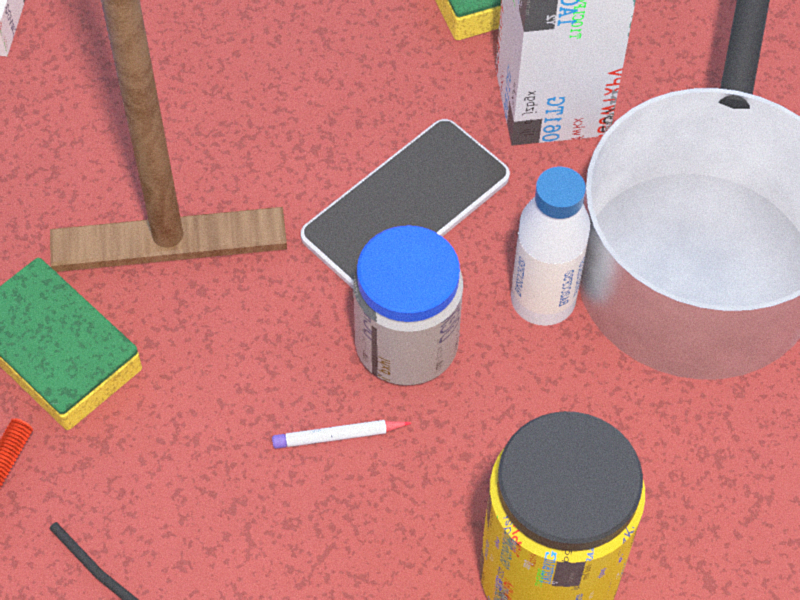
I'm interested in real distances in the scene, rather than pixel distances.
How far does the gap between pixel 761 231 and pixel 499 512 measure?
35.1 cm

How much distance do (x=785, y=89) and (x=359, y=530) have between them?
1.520ft

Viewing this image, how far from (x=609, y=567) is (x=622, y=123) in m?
0.313

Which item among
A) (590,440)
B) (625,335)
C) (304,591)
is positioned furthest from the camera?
(625,335)

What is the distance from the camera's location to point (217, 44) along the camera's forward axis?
126.4 centimetres

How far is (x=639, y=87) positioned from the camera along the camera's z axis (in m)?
1.247

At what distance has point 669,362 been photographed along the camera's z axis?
1.114 meters

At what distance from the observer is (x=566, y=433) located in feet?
3.093

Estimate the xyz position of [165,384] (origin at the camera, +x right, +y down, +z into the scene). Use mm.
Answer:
(-154, 55, 1120)

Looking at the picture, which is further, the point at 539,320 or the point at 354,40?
the point at 354,40

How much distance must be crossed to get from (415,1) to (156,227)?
0.946ft

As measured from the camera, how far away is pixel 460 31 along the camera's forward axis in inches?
49.50

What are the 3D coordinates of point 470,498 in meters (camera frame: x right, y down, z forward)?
(0.045, 0.126, 1.081)

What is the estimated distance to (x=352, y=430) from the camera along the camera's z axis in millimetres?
1095

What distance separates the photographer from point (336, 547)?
1.063 m

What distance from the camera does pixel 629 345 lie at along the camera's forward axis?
1.123 m

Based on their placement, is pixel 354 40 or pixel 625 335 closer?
pixel 625 335
